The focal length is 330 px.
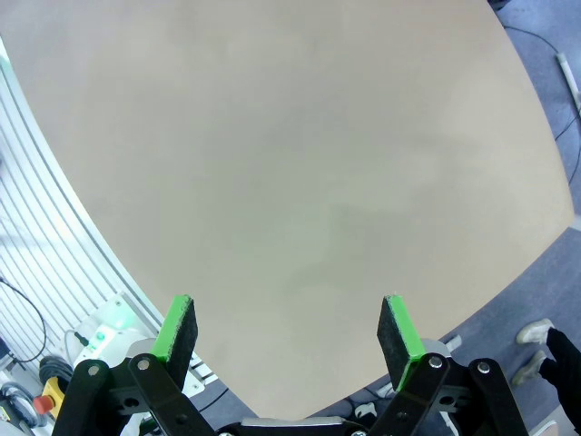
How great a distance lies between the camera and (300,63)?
343 millimetres

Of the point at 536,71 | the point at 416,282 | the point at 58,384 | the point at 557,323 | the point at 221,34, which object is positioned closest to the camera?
the point at 221,34

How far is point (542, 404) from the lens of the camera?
170.4 centimetres

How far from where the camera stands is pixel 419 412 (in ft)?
0.228

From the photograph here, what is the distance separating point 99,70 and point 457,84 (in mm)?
445

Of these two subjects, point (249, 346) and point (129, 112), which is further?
point (249, 346)

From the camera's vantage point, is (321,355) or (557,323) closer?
(321,355)

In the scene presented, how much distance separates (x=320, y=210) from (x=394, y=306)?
0.883ft

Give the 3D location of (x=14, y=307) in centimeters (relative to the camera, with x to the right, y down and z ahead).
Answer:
(-60.9, 18.4, 52.7)

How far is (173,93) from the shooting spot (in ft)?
1.121

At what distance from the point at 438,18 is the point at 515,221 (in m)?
0.300

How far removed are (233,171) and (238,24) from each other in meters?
0.172

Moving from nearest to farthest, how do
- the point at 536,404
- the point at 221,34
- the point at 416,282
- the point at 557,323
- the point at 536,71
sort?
1. the point at 221,34
2. the point at 416,282
3. the point at 536,71
4. the point at 557,323
5. the point at 536,404

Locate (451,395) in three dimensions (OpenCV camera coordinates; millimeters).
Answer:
(51, 54, 87)

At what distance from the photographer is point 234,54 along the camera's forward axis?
1.105 feet

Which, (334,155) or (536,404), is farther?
(536,404)

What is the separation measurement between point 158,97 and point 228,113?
8.6 cm

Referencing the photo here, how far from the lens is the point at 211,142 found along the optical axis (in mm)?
357

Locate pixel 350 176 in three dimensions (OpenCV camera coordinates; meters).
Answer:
(0.068, -0.054, 0.376)

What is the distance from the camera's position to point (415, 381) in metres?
0.081

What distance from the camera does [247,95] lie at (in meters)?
0.348

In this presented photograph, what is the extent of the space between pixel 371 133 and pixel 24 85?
470 millimetres

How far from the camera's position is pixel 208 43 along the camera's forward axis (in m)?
0.331
